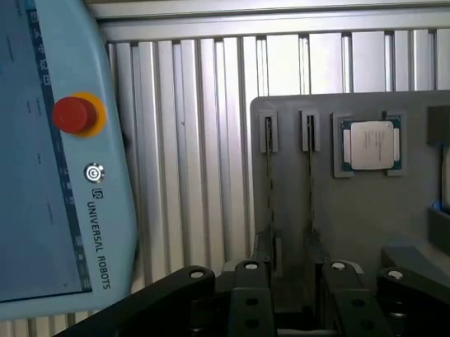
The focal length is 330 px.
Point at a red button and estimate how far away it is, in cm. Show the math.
Pixel: (74, 114)
Endpoints: (74, 97), (74, 133)
Span in the image = 133 - 97 = 36 px
Physical span ≈ 2.7 cm
Depth = focal length * physical span / span in the image = 330 * 2.7 / 36 = 24.8 cm
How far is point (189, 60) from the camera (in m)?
0.306
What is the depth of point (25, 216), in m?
0.283
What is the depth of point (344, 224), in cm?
30.1
